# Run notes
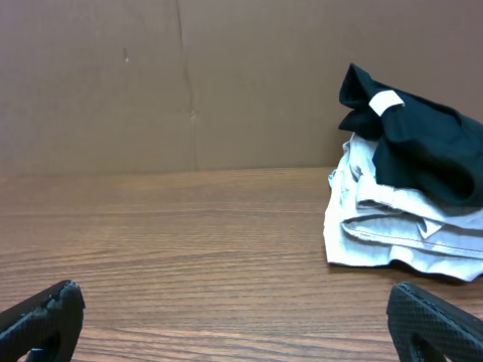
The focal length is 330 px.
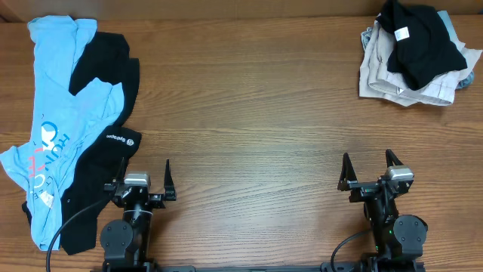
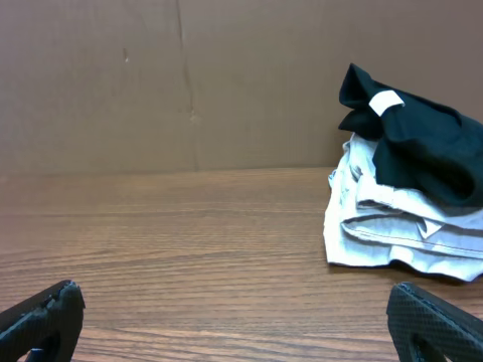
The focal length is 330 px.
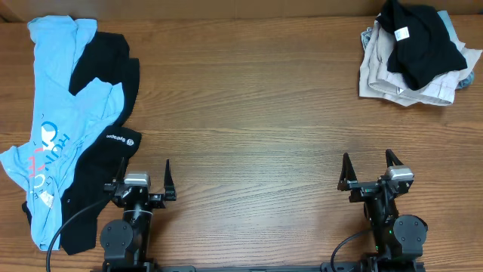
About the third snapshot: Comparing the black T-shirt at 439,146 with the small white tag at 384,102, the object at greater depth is the small white tag.
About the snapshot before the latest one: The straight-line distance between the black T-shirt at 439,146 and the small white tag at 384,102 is 8.6 centimeters.
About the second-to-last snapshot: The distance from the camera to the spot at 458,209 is 31.3 centimeters.
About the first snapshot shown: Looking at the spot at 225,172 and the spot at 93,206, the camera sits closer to the spot at 93,206.
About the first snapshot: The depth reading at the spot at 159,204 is 53.5 centimeters.
